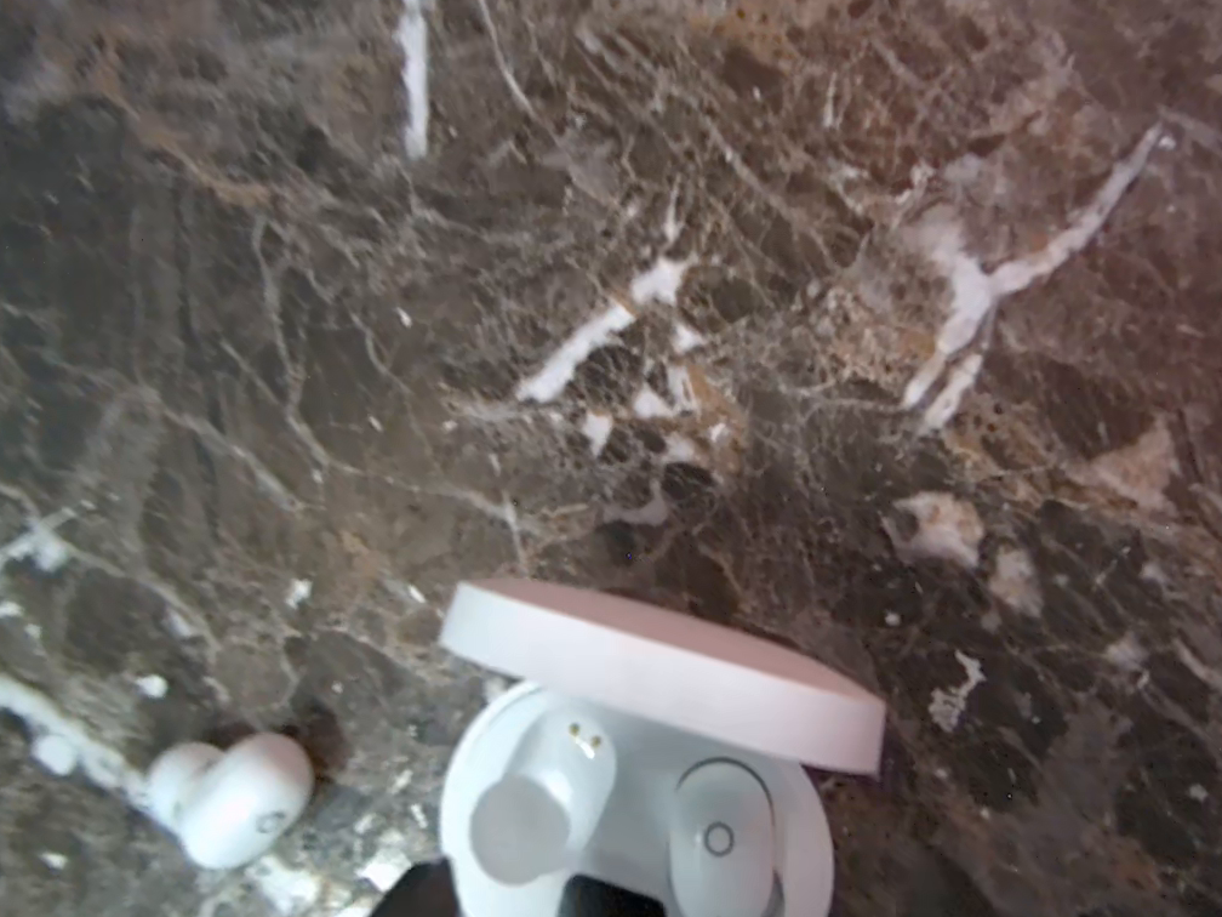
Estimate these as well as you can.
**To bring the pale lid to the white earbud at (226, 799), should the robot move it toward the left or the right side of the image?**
Left

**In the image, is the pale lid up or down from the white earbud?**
Up

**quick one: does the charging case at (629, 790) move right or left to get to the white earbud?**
Left

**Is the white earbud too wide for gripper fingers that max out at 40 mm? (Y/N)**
N

